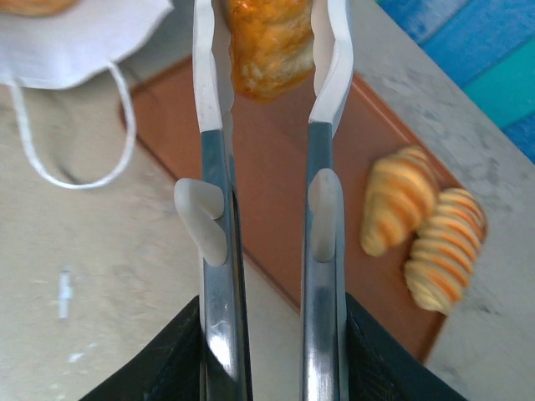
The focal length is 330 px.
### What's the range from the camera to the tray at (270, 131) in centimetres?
34.7

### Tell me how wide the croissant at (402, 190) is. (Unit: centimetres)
7.3

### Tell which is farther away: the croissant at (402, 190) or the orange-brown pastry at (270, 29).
croissant

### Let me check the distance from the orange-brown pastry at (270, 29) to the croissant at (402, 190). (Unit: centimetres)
24.4

